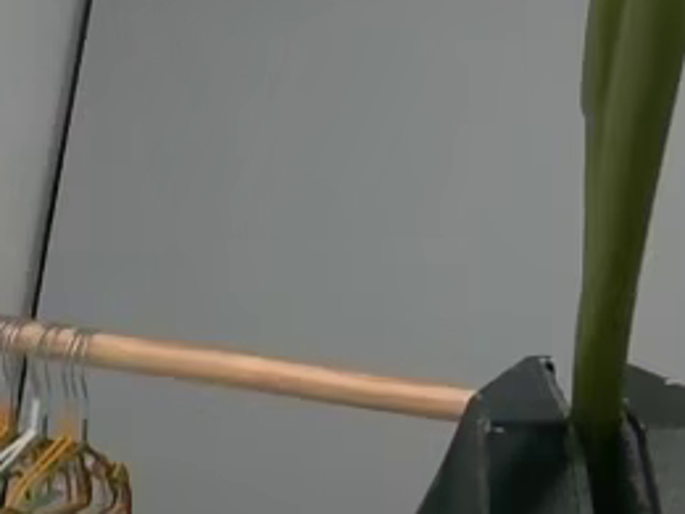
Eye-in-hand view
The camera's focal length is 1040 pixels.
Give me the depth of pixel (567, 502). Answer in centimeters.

7.0 centimeters

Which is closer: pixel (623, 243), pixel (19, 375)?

Pixel (623, 243)

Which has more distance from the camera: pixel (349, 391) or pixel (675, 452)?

Pixel (349, 391)

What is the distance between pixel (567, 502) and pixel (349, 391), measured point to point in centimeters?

74.4 centimeters

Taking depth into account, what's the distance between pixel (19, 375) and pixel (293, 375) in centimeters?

21.0 centimeters

